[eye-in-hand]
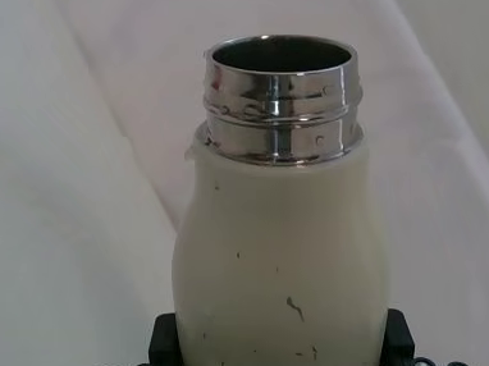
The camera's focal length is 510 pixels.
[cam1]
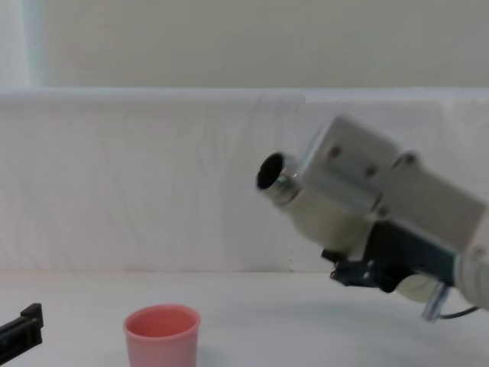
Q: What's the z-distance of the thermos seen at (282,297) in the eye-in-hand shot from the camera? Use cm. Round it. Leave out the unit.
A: 13
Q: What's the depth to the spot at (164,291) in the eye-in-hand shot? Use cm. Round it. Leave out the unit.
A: 45
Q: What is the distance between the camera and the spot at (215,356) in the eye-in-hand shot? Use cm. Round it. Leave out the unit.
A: 14
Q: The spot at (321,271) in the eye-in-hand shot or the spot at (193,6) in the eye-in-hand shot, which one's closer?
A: spot at (321,271) in the eye-in-hand shot
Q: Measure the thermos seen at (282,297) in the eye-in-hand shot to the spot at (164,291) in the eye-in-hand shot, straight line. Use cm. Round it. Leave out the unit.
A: 34
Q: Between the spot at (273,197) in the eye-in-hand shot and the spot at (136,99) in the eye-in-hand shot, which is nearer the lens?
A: spot at (273,197) in the eye-in-hand shot
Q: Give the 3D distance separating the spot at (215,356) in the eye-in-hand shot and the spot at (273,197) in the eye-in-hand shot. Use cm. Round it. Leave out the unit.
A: 5
